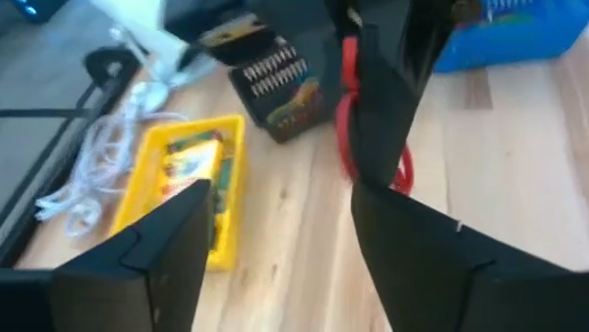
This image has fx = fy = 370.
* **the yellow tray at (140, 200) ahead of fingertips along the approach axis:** 22.4 cm
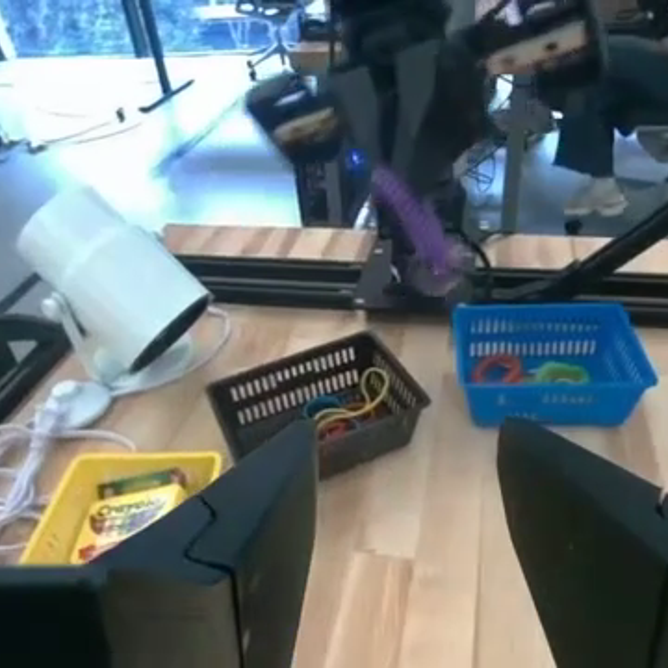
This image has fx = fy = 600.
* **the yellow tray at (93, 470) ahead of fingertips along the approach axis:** 28.5 cm
